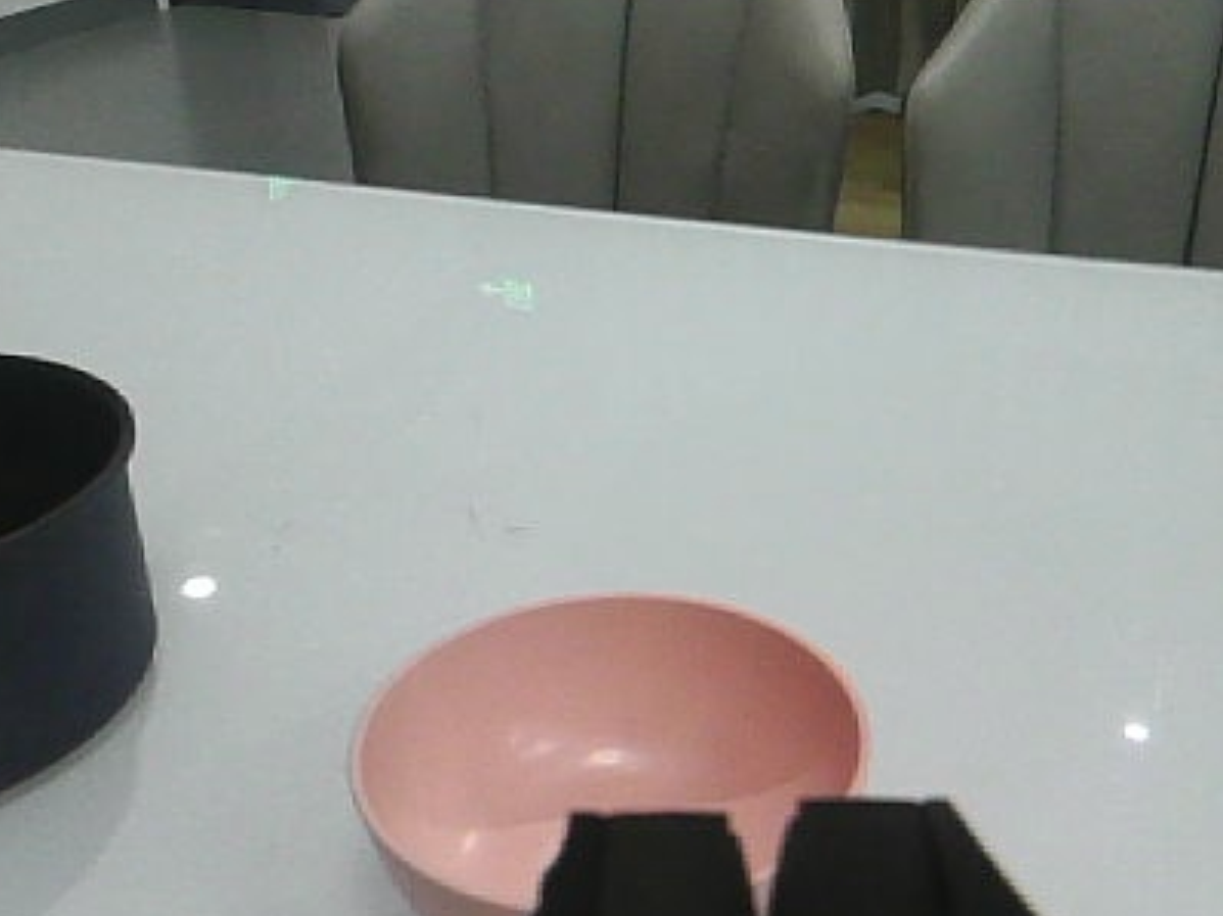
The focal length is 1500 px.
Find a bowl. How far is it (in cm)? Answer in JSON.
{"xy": [623, 703], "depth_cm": 44.9}
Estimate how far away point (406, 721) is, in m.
0.409
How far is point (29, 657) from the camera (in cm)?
44.2
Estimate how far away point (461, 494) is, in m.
0.626
